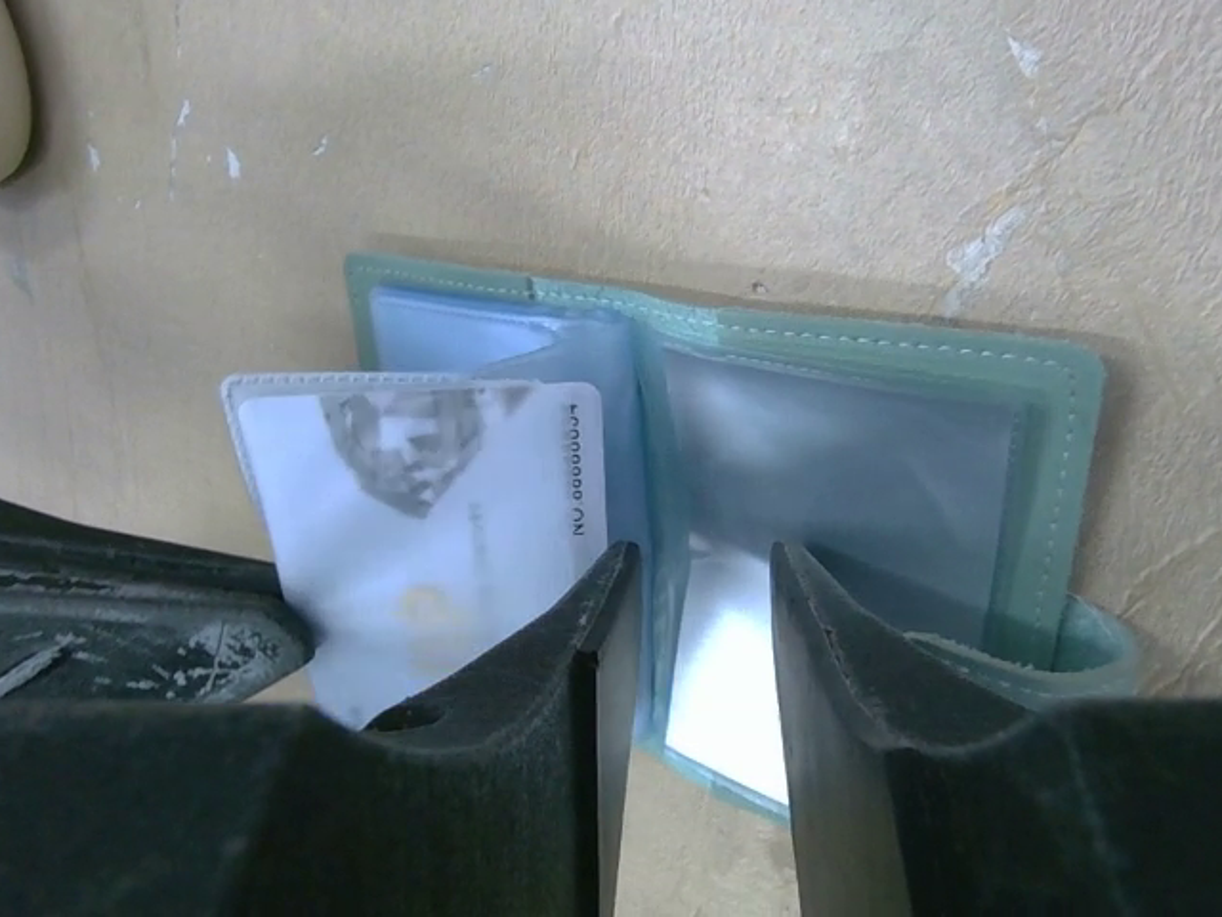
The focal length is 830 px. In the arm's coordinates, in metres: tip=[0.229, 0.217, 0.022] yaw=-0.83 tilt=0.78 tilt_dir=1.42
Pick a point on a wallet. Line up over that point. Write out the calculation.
Wallet: pixel (867, 440)
Where the gripper would land: (733, 537)
Offset right in the image ≈ 0.026 m
Offset up in the image ≈ 0.022 m
Image right, in the arm's axes = (cos(yaw), sin(yaw)) = (cos(-0.83), sin(-0.83)) = (0.675, -0.738)
Image up, in the arm's axes = (-sin(yaw), cos(yaw)) = (0.738, 0.675)
Move = offset right · image right + offset up · image up = 0.026 · (0.675, -0.738) + 0.022 · (0.738, 0.675) = (0.034, -0.004) m
Goal = tip + move = (0.229, 0.217) + (0.034, -0.004) = (0.263, 0.213) m
Distance to move = √(0.034² + (-0.004)²) = 0.034 m
Lined up before moving (within 0.02 m)? 0.034 ≥ 0.02, so no
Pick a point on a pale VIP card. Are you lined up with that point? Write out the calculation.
Pale VIP card: pixel (424, 482)
Where the gripper would land: (733, 537)
Offset right in the image ≈ -0.031 m
Offset up in the image ≈ 0.018 m
Image right, in the arm's axes = (cos(yaw), sin(yaw)) = (cos(-0.83), sin(-0.83)) = (0.675, -0.738)
Image up, in the arm's axes = (-sin(yaw), cos(yaw)) = (0.738, 0.675)
Move = offset right · image right + offset up · image up = -0.031 · (0.675, -0.738) + 0.018 · (0.738, 0.675) = (-0.008, 0.035) m
Goal = tip + move = (0.229, 0.217) + (-0.008, 0.035) = (0.221, 0.252) m
Distance to move = √((-0.008)² + 0.035²) = 0.036 m
Lined up (within 0.02 m)? 0.036 ≥ 0.02, so no
